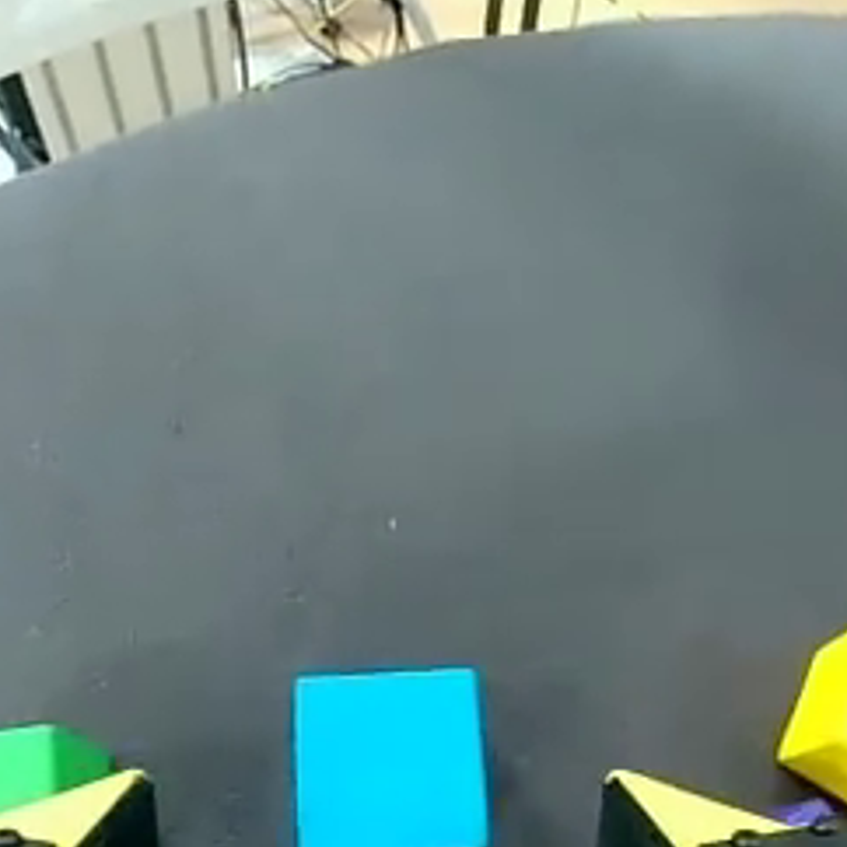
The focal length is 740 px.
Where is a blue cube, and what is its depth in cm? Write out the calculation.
Position in the image: (393, 789)
Edges: (296, 770), (482, 760)
Size in pixels = √((482 - 296)² + (770 - 760)²) = 186 px
Physical size ≈ 2.9 cm
Depth = focal length × physical size / size in pixels = 740 × 2.9 / 186 = 11.5 cm
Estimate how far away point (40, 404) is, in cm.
17.7
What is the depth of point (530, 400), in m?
0.18
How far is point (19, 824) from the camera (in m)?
0.08
